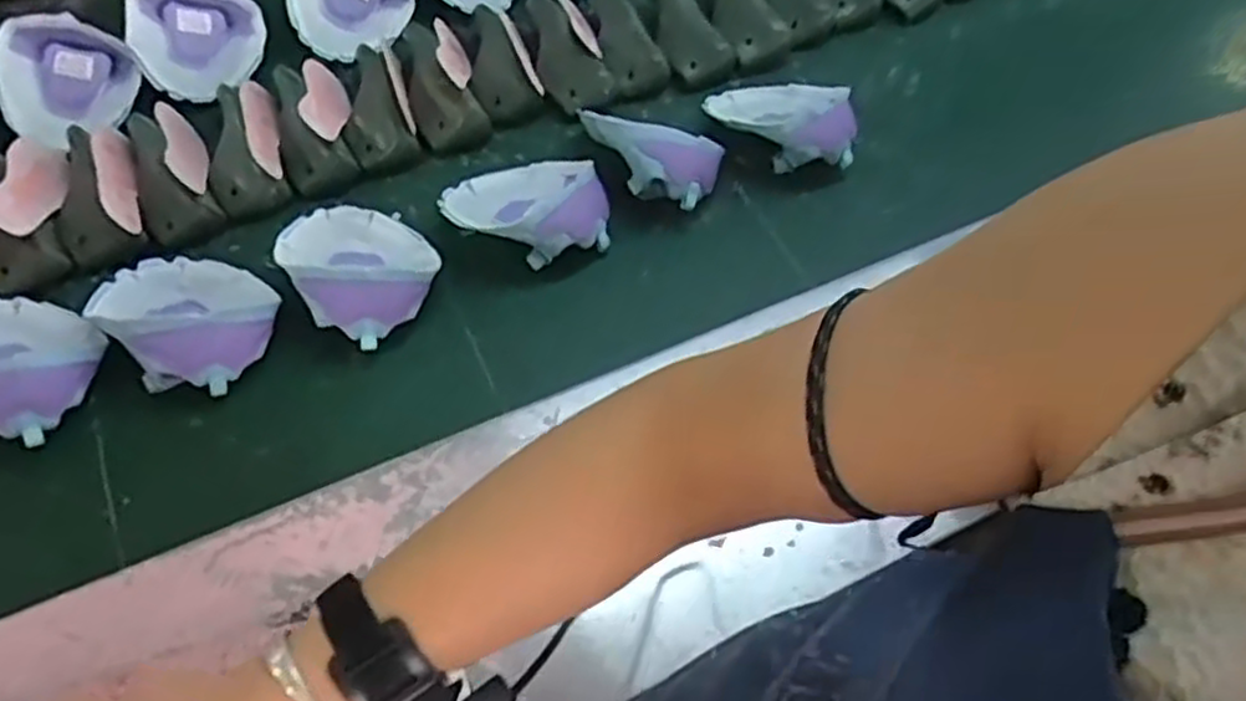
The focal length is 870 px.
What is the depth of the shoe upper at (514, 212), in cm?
85.5
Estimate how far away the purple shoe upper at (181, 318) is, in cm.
75.3
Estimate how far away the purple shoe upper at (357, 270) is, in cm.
79.3
